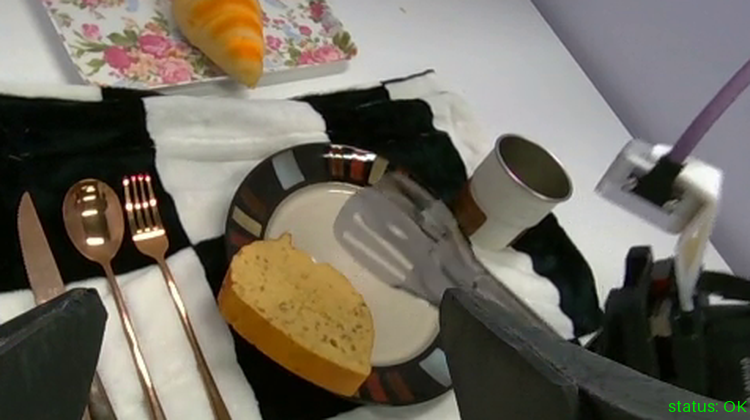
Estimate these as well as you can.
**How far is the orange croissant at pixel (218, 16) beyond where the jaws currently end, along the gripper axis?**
398 millimeters.

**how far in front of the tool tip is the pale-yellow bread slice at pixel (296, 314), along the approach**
127 millimeters.

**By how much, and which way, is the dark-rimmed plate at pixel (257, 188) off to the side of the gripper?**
Left by 20 millimeters.

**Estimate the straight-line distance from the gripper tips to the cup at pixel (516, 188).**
405 millimeters.

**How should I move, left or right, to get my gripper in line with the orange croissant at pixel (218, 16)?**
Left.

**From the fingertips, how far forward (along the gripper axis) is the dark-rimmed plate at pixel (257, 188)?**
242 millimeters.

